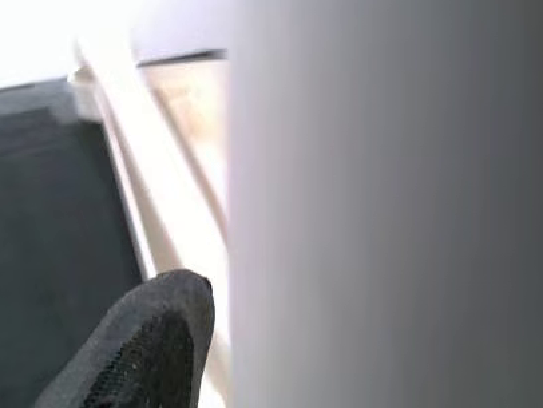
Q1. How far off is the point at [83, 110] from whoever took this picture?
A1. roughly 18.4 inches

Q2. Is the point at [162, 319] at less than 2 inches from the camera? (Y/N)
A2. N

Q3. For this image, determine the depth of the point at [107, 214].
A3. roughly 14.6 inches

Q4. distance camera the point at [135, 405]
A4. roughly 2.5 inches

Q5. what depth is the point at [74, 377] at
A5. roughly 3.1 inches

